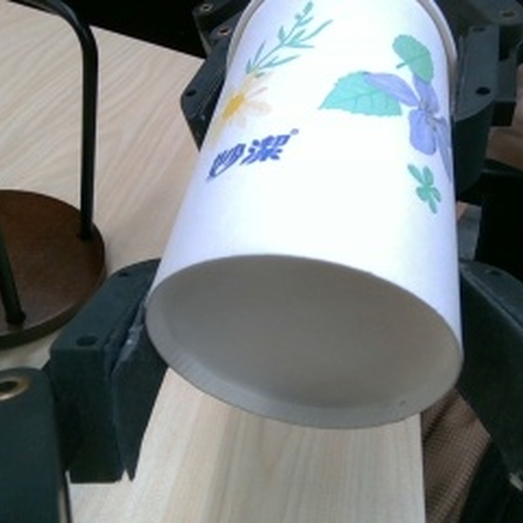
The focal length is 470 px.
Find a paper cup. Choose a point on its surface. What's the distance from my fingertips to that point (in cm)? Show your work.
Where the fingertips would meet: at (300, 293), depth ≈ 11.4 cm
Paper cup: at (301, 299), depth ≈ 7.4 cm
Forward = object depth - fingertip depth = 7.4 - 11.4 = -4.0 cm
Right of the fingertips ≈ -0.3 cm
Down from the fingertips ≈ -0.2 cm
Distance = √(forward² + right² + down²) = √((-4.0)² + (-0.3)² + (-0.2)²) = 4.0 cm
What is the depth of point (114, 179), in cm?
32.6
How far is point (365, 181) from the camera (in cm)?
7.5
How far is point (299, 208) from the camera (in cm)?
7.2
